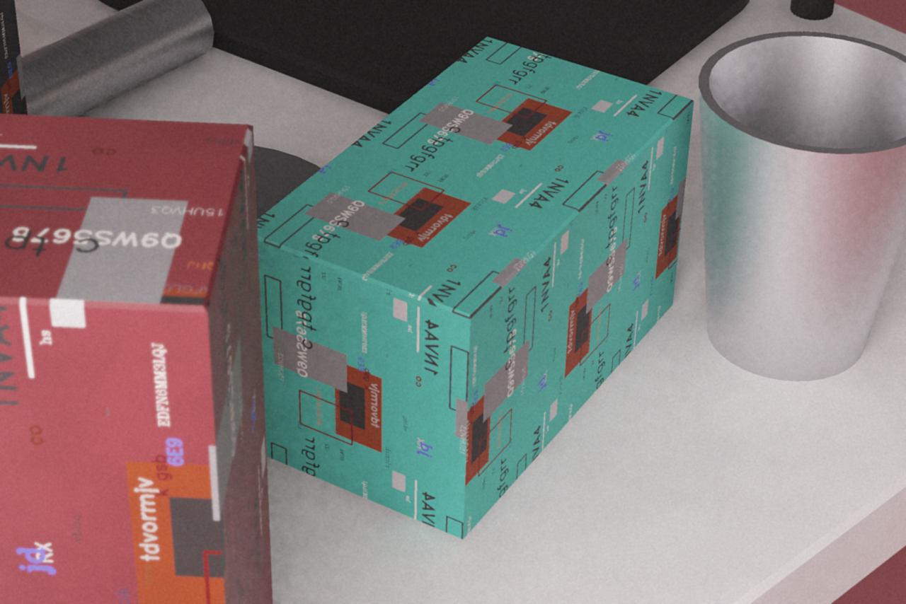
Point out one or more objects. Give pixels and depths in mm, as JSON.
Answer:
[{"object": "cup", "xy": [800, 203], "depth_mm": 555}]

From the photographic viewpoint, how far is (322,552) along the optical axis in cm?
53.6

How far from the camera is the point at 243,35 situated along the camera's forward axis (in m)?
0.744

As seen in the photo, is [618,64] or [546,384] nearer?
[546,384]

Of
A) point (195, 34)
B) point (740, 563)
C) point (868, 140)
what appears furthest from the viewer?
point (195, 34)

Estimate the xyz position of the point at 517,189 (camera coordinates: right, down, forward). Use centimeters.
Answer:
(1.7, -3.0, 54.4)

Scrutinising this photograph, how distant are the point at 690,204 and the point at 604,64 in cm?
8.1

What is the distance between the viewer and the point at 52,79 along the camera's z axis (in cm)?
69.0

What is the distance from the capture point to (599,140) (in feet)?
1.857

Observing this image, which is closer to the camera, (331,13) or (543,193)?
(543,193)

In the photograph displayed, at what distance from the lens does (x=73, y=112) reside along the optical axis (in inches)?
27.58

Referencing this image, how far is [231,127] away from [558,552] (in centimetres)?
19.1

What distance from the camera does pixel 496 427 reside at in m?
0.535

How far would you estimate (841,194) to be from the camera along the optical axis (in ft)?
1.811

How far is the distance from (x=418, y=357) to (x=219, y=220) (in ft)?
0.507

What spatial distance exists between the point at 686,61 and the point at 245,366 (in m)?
0.392

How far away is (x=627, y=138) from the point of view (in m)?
0.567

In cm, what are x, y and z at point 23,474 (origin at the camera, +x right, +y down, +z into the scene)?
(-7.7, 3.1, 36.8)
